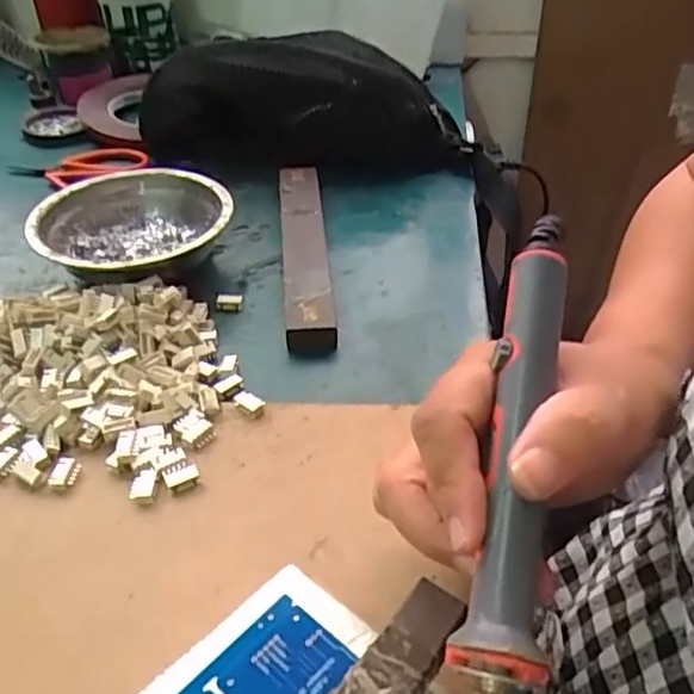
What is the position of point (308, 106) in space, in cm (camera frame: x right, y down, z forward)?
(-3.1, -19.1, 54.9)

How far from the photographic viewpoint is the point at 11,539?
0.308 metres

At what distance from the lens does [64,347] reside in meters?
0.375

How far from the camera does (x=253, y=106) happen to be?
0.551 m

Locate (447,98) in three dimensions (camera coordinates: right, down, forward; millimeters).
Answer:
(105, -258, 718)

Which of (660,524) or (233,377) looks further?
(233,377)

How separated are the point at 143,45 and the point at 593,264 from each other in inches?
24.45

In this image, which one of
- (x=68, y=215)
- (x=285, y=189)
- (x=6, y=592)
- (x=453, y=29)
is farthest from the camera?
(x=453, y=29)

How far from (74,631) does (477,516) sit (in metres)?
0.174

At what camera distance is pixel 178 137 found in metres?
0.564

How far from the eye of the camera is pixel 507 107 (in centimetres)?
80.7

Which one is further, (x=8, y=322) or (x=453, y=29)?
(x=453, y=29)

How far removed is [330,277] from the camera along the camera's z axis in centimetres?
44.7

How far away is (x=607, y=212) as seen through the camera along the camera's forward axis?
2.965 ft

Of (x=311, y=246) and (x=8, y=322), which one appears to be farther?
(x=311, y=246)

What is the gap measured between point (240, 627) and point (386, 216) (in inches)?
13.76

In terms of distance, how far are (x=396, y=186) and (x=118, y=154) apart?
23.5 centimetres

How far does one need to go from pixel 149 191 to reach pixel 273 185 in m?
0.100

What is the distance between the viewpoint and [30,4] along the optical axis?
833 millimetres

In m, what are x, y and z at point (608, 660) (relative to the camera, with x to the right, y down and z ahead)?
(0.105, 0.125, 0.276)

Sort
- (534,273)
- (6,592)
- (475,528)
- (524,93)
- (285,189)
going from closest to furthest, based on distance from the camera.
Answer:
(475,528), (534,273), (6,592), (285,189), (524,93)

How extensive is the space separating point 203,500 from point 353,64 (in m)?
0.352

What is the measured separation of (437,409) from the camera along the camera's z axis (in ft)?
0.728
